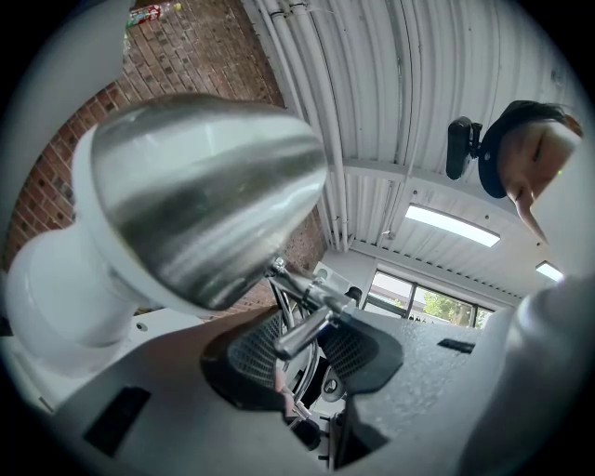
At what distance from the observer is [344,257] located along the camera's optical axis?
2.97 meters

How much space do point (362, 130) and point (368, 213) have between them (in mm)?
1327

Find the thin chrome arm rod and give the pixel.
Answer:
(302, 334)

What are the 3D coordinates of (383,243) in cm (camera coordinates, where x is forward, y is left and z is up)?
(260.5, -171.5, -14.4)

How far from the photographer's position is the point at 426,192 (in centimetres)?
132.5

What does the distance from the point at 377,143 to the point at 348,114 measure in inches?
17.57

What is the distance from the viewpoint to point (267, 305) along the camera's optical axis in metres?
1.76

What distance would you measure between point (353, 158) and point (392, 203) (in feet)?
2.78

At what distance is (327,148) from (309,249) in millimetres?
1542

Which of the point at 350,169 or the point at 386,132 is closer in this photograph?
the point at 386,132

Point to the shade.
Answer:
(195, 215)

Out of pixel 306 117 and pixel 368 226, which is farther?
pixel 368 226

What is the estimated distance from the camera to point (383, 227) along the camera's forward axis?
223.5 centimetres

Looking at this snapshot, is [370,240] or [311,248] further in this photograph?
[370,240]

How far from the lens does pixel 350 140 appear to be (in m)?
1.40

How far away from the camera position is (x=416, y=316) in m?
2.12

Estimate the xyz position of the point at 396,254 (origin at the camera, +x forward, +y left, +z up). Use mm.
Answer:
(2578, -2029, -380)

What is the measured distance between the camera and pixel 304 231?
2032 millimetres

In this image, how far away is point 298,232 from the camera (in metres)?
1.91
